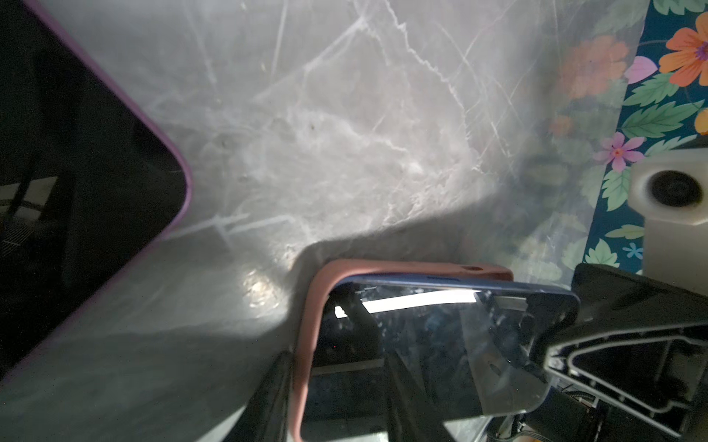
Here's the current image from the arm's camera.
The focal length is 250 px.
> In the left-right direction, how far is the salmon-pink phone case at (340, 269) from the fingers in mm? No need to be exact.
1 millimeter to the right
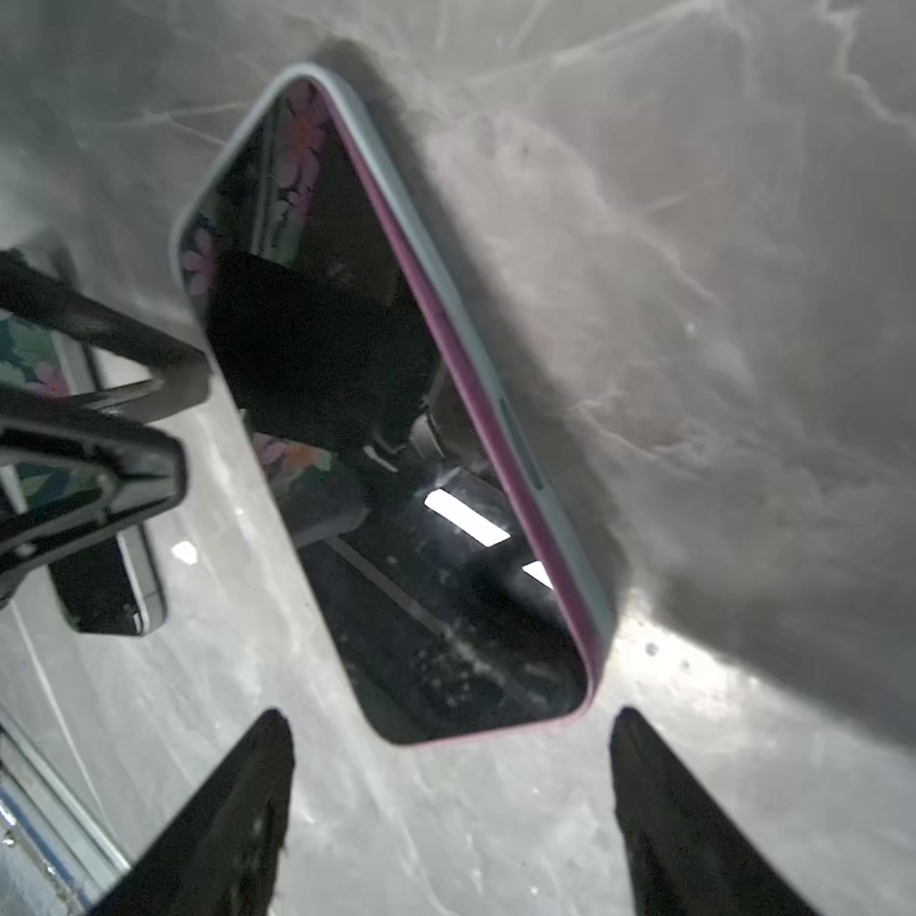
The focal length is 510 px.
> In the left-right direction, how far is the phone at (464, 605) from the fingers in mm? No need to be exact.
7 millimeters to the right
